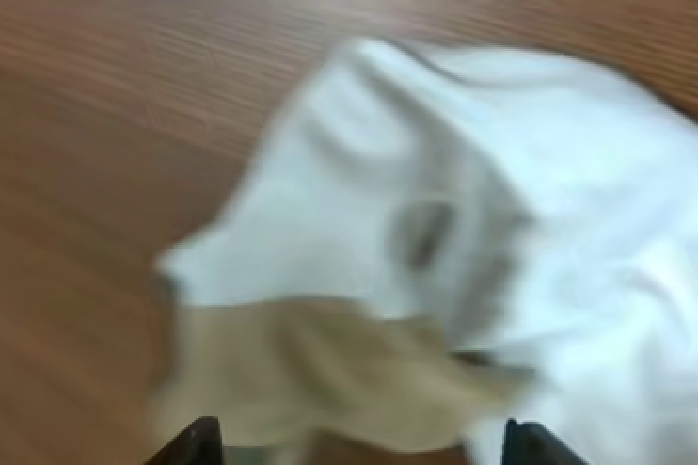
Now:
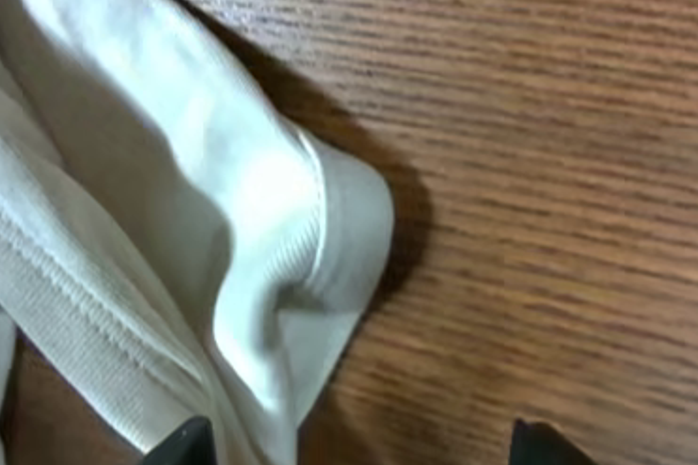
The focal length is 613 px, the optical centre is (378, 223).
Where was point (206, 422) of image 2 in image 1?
on the gripper
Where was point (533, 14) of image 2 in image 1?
out of view
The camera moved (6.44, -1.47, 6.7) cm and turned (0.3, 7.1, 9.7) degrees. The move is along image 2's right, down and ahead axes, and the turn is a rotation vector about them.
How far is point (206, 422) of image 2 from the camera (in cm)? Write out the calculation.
In image 1: it moves with the camera, so can't triangulate
Depth ≈ 8.8 cm
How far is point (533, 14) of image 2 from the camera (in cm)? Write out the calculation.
In image 1: out of view, so can't triangulate
Depth ≈ 9.3 cm
